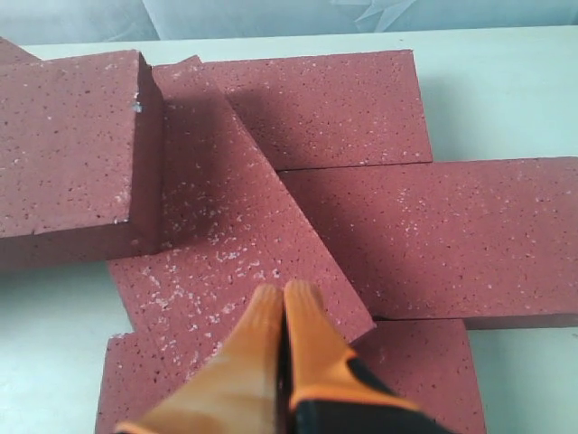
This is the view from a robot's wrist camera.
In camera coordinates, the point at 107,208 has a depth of 23.3 centimetres.
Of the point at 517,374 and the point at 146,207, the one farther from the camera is the point at 517,374.
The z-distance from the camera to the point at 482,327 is 32.6 centimetres.
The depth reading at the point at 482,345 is 33.0 centimetres.
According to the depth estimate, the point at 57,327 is 35.6 centimetres from the camera.
